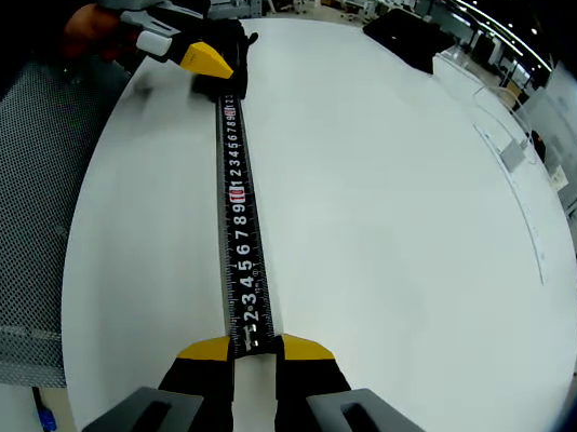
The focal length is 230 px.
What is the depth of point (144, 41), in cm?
14.7
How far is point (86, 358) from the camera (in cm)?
11.2
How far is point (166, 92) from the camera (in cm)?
24.0
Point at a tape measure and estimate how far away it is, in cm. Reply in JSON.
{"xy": [245, 283], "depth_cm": 11.9}
